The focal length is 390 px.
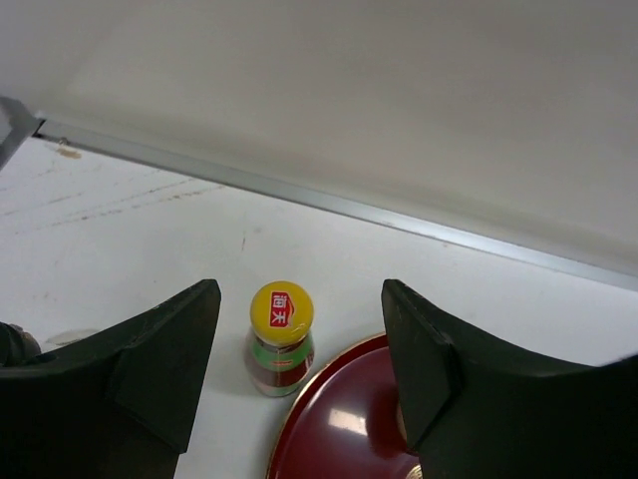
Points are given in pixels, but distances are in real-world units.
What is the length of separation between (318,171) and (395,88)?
16.0 centimetres

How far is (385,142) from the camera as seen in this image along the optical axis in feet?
1.24

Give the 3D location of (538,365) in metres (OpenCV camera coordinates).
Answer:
(0.038, 0.020, 0.064)

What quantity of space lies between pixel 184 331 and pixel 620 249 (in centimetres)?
49.6

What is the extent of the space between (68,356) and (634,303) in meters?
0.55

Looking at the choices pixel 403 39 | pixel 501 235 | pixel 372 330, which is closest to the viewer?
pixel 403 39

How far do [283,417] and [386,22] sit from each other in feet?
1.09

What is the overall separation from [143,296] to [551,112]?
1.302 feet

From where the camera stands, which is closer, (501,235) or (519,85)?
(519,85)

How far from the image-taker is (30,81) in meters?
0.44

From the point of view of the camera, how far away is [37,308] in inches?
14.71

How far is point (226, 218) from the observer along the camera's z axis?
1.434 ft

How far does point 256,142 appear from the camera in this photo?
437 mm

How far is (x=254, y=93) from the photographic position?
36.4 cm

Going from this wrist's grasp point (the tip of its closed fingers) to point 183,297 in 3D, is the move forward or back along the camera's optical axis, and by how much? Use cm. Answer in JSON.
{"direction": "back", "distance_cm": 3.0}

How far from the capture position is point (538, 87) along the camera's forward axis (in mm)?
281

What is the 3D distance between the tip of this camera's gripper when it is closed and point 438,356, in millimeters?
73

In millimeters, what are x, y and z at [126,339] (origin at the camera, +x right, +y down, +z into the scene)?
(-42, 21, 86)

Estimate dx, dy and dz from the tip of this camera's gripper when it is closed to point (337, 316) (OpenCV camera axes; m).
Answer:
(0.031, 0.057, 0.248)

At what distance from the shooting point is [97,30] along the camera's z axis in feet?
1.13

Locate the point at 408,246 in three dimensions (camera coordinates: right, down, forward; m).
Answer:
(0.110, 0.002, 0.443)

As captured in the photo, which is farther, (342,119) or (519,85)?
(342,119)

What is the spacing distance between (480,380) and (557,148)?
0.33 metres

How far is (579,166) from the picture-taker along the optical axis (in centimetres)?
33.6

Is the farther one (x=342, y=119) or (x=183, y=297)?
(x=342, y=119)

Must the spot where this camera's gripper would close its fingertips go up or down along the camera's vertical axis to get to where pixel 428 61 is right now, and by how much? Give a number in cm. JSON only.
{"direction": "up", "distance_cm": 15.3}

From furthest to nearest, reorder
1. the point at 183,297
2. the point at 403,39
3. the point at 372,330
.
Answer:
the point at 372,330
the point at 403,39
the point at 183,297
